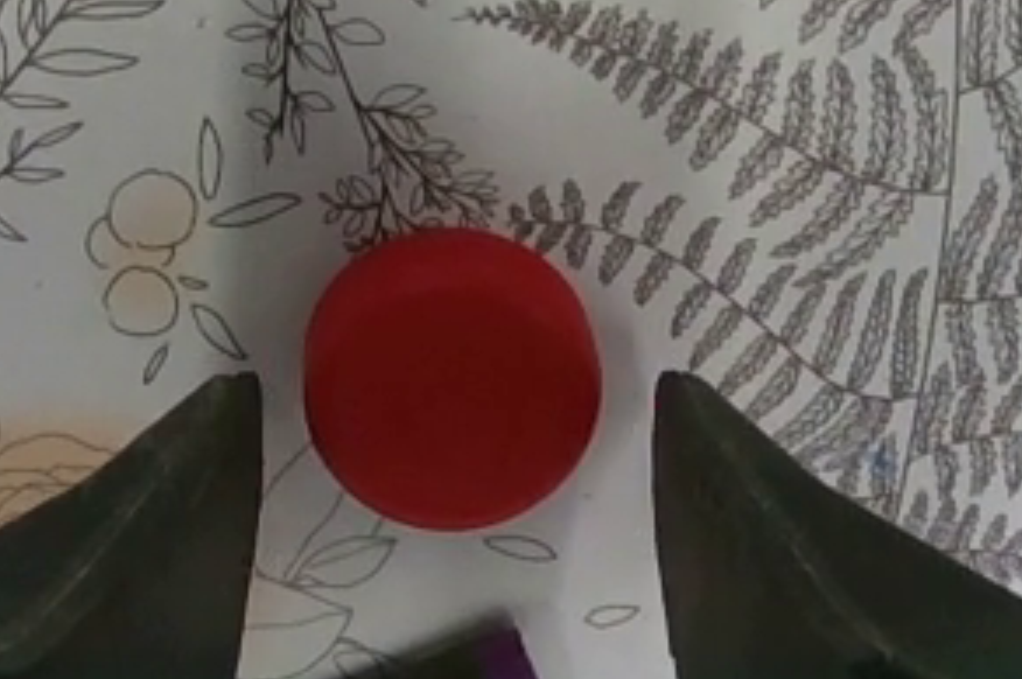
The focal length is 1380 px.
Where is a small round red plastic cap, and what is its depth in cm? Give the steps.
Position in the image: (453, 386)
Edge pixels: (453, 232), (453, 530)
Apparent size = 530 - 232 = 298 px
Actual size ~ 3.2 cm
Depth = focal length * actual size / apparent size = 1380 * 3.2 / 298 = 14.8 cm
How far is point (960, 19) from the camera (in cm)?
14.6
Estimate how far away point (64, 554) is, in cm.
9.6
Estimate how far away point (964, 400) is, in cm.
16.2
